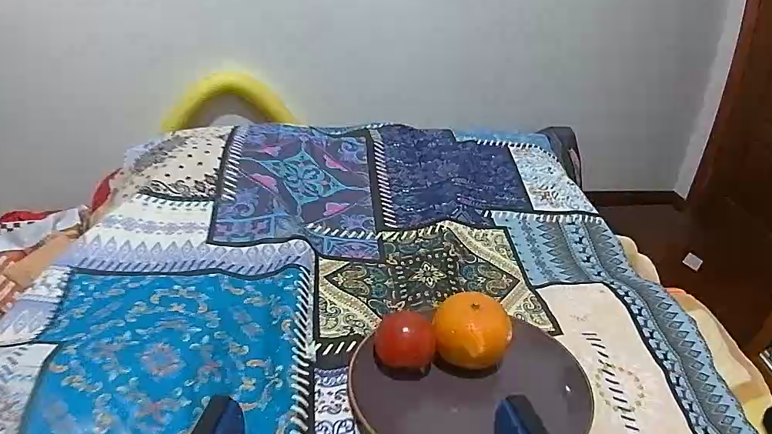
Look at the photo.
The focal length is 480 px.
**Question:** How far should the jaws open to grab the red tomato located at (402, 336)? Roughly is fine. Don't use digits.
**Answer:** five centimetres

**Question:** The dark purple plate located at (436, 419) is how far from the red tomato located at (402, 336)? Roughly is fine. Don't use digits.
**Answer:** seven centimetres

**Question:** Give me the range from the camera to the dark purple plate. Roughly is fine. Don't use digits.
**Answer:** thirty-four centimetres

